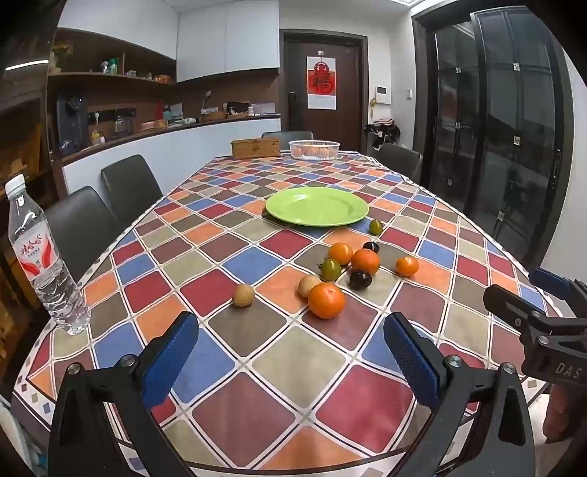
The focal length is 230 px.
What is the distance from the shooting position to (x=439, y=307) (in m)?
0.238

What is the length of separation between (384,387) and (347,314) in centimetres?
9.6

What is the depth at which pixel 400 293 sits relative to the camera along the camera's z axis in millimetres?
266

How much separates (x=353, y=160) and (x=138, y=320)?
1.098m

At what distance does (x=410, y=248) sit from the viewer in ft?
1.163

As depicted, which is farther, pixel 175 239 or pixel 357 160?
pixel 357 160

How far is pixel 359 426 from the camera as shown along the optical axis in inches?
5.36

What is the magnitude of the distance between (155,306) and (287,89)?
2.594 metres

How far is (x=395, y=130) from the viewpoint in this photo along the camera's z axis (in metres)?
1.924

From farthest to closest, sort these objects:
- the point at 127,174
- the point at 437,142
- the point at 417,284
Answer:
1. the point at 437,142
2. the point at 127,174
3. the point at 417,284

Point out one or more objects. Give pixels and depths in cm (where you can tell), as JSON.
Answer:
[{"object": "water bottle", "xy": [42, 257]}, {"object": "wicker box", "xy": [256, 148], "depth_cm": 106.6}, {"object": "empty green plate", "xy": [316, 206], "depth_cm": 49.7}, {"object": "white basket", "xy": [314, 149], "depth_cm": 98.3}]

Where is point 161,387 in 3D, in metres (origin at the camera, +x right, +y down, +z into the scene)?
(-0.050, 0.053, 0.064)

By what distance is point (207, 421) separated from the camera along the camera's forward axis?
0.455 feet

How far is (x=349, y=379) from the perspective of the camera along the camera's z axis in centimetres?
17.6

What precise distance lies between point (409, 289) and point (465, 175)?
166.3 cm

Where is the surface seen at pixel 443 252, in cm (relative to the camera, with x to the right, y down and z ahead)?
(27.6, 0.6, 34.4)

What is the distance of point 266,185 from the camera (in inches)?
26.13

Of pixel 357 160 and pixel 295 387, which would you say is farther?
pixel 357 160
